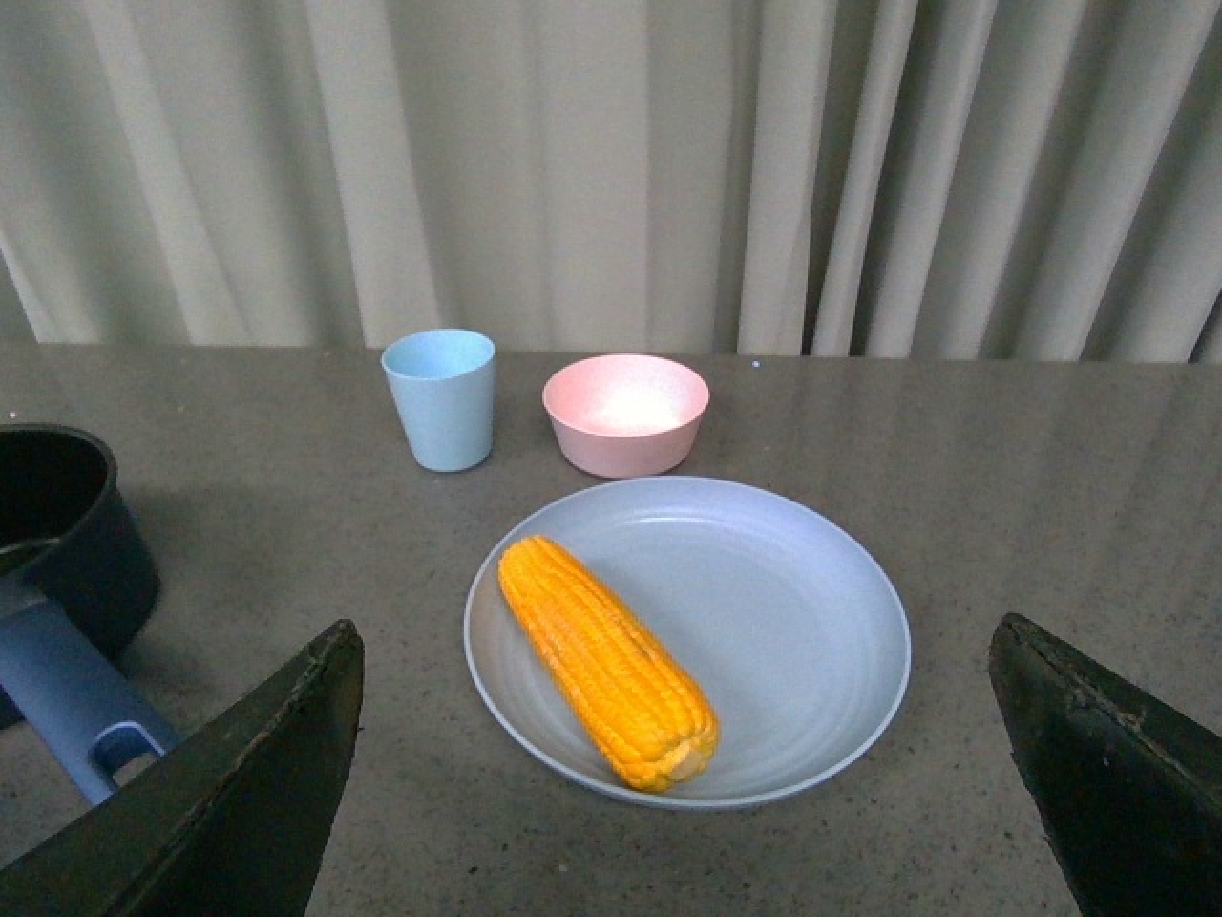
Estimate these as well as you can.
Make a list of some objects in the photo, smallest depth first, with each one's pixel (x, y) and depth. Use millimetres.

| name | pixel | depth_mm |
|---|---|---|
| yellow corn cob | [652, 723] | 312 |
| black pot | [79, 579] | 369 |
| white plate | [797, 637] | 405 |
| light blue cup | [440, 381] | 489 |
| pink bowl | [615, 415] | 595 |
| white curtain | [890, 178] | 620 |

